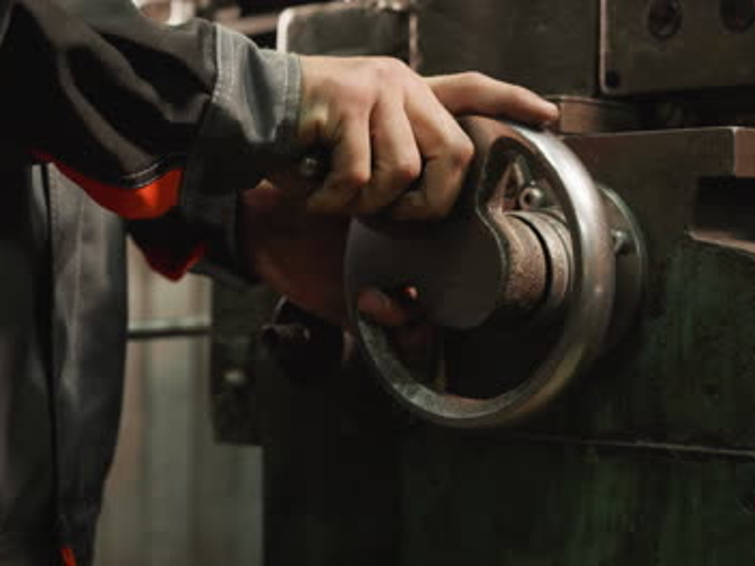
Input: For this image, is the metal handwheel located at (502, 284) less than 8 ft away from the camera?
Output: Yes
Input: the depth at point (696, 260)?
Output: 4.1 ft
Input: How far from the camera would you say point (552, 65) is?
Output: 4.5 ft
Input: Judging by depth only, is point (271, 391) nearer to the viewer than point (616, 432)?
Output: No
